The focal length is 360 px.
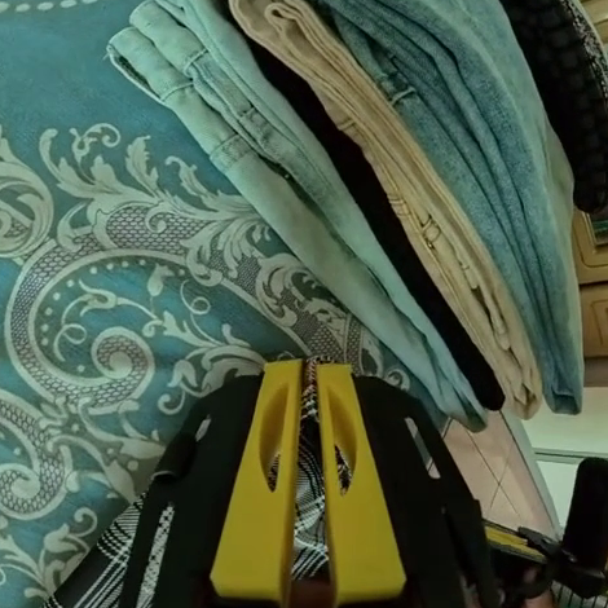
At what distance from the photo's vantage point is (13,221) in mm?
137

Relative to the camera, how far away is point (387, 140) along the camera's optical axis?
0.17m

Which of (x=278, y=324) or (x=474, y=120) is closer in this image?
(x=474, y=120)

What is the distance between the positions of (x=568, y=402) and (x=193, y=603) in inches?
11.19

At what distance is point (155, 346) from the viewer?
16.7cm

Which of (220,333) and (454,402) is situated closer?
(220,333)

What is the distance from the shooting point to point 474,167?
0.16 metres

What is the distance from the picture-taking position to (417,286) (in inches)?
9.06

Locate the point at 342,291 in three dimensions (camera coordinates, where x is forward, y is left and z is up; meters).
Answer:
(0.232, -0.024, 0.008)

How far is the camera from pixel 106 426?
0.15m

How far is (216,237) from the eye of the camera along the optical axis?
0.645 feet

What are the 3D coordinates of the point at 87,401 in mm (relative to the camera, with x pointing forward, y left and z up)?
(144, 99, -40)

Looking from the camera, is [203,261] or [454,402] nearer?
[203,261]

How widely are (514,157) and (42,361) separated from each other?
0.744 feet

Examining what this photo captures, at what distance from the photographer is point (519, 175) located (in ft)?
0.48

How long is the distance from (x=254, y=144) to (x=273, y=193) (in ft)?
0.10

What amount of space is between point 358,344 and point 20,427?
202mm

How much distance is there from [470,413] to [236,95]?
284 mm

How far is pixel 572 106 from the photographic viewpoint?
1.051 feet

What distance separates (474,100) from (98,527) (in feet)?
0.83

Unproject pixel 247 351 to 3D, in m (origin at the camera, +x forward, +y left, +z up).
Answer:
(0.194, 0.031, -0.025)
